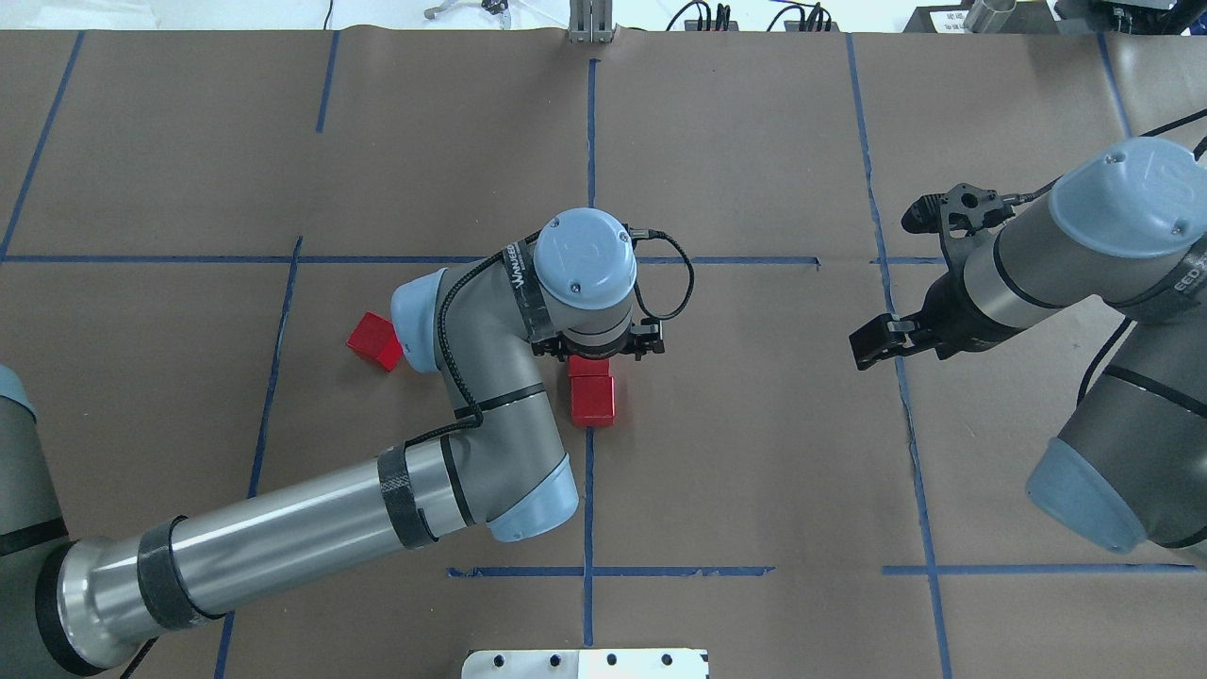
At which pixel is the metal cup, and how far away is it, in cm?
(983, 16), 107.7 cm
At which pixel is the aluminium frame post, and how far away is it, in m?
(590, 21), 0.993 m
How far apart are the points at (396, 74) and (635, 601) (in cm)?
83.0
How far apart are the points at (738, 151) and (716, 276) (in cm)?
20.9
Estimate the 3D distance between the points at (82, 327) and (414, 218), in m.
0.445
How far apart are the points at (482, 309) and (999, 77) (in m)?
0.949
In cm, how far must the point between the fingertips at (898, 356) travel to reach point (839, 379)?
15.2
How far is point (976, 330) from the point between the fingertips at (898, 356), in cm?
15.7
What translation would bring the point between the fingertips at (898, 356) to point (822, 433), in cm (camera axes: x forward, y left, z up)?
12.4, 3.9, -9.9
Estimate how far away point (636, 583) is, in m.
0.752
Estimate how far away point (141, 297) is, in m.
0.869
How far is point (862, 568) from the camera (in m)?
0.762
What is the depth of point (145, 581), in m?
0.452
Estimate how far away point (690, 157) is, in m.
0.961
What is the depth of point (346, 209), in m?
0.924
